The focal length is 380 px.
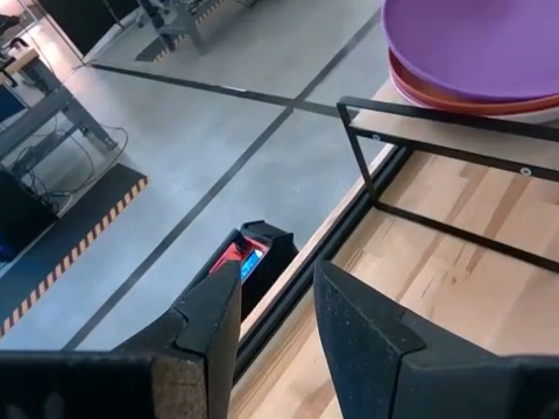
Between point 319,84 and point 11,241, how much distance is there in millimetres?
2328

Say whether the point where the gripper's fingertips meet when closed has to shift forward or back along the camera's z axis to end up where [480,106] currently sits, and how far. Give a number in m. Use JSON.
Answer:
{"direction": "forward", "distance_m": 0.181}

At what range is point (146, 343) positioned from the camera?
5.9 cm

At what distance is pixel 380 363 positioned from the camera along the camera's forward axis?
6.8 centimetres

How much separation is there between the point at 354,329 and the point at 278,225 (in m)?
1.680

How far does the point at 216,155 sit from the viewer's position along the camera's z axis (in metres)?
2.329

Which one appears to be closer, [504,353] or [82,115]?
[504,353]

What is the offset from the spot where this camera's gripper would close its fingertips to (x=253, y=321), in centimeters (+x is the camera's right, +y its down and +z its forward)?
(-3.3, 11.4, 33.7)

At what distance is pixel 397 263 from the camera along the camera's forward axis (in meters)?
0.446

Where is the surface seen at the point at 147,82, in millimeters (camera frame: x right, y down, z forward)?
(-1281, -1232, 3549)

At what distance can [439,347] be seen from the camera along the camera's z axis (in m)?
0.062

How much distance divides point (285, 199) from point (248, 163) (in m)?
0.422

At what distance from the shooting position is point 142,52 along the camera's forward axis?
161.82 inches

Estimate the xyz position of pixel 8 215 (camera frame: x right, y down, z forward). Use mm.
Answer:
(-1828, 43, 2381)

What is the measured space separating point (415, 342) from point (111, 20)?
5.893 meters

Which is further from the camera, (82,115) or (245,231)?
(82,115)

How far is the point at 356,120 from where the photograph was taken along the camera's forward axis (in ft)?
1.305

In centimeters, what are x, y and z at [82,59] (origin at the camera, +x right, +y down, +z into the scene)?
(-263.2, -199.6, 480.6)

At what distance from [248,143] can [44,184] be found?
5.981 feet

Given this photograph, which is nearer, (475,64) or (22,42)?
(475,64)

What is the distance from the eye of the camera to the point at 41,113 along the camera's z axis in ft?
8.368

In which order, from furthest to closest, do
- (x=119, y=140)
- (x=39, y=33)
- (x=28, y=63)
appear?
(x=39, y=33)
(x=119, y=140)
(x=28, y=63)

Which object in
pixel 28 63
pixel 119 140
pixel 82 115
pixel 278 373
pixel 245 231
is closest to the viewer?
pixel 278 373

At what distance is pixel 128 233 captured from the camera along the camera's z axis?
7.150ft

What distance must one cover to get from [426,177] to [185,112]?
261.7 centimetres

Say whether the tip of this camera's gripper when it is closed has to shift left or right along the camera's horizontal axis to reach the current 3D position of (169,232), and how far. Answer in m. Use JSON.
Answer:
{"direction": "left", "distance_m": 0.612}

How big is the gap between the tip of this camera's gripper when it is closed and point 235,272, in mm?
20
